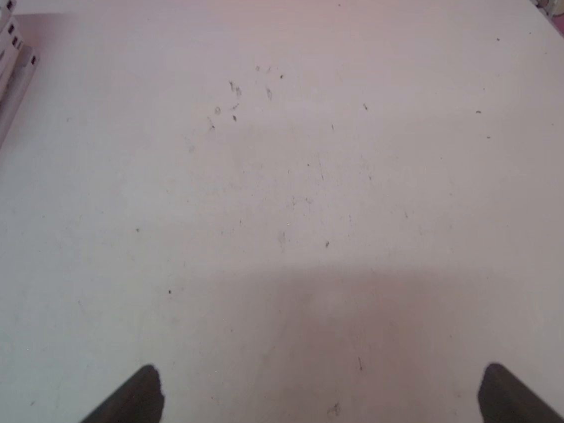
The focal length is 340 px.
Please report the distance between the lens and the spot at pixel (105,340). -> 6.6 inches
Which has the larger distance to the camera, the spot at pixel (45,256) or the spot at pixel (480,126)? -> the spot at pixel (480,126)
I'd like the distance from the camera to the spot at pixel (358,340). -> 6.3 inches
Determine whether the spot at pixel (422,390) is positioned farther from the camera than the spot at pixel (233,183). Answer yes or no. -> no
